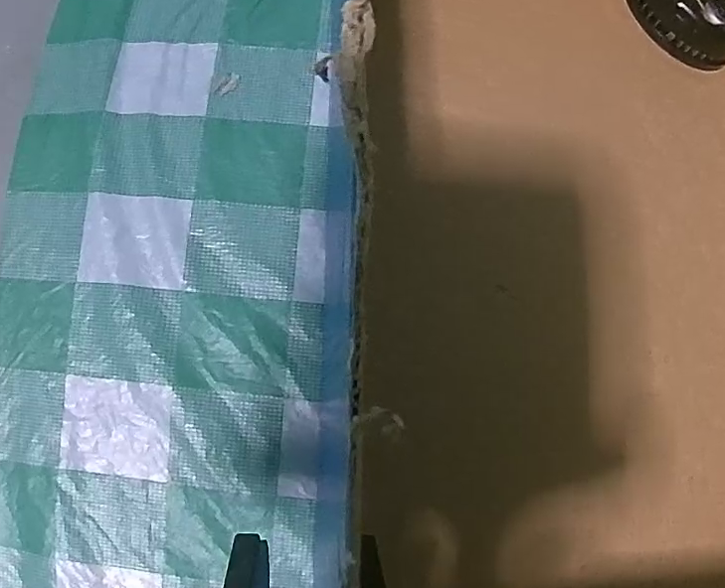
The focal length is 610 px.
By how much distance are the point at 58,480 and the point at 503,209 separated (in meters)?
0.163

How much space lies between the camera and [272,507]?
168mm

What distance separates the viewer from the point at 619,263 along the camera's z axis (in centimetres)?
19.5

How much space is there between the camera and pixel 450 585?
0.556 ft

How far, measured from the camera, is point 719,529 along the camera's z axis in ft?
0.604

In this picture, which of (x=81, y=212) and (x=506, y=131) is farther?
(x=506, y=131)

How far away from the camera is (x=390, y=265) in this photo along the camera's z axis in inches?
7.25

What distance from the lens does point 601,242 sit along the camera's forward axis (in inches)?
7.68

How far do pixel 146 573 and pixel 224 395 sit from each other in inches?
2.34

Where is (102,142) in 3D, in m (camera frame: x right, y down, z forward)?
(-0.082, -0.051, 0.181)

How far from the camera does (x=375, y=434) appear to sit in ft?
0.573

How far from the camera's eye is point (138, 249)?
0.176 m

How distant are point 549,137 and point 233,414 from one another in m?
0.139

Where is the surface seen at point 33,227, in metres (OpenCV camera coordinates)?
(-0.103, -0.024, 0.173)

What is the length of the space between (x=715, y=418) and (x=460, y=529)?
104 millimetres

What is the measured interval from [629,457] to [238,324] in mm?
133

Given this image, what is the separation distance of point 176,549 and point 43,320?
81 millimetres

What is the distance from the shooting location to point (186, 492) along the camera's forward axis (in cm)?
16.5

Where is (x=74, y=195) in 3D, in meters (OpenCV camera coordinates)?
(-0.090, -0.034, 0.177)
